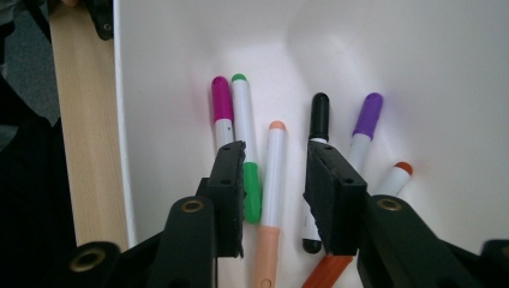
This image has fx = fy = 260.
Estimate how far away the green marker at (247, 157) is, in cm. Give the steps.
Actual size: about 13.8 cm
Edge pixels: (238, 73), (254, 222)
Size in pixels = sqrt((254 - 238)^2 + (222 - 73)^2) = 150 px
Distance from the camera = focal length * actual size / size in pixels = 260 * 13.8 / 150 = 23.9 cm
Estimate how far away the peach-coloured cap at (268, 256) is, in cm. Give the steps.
Actual size: about 1.5 cm
Edge pixels: (256, 256), (276, 257)
Size in pixels = sqrt((276 - 256)^2 + (257 - 256)^2) = 20 px
Distance from the camera = focal length * actual size / size in pixels = 260 * 1.5 / 20 = 19.5 cm
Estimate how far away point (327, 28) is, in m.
0.26
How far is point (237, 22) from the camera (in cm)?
23.7
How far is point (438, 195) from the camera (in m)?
0.20
